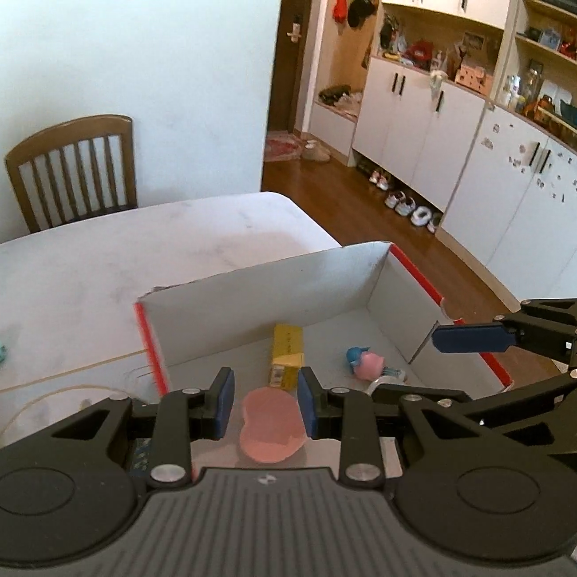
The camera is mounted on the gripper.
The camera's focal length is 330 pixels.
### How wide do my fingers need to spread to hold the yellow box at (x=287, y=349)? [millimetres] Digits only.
31

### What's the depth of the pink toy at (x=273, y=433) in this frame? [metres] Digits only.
0.292

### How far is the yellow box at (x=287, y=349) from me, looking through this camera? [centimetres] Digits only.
32.2

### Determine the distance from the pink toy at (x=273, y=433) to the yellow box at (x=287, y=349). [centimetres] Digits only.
8.3

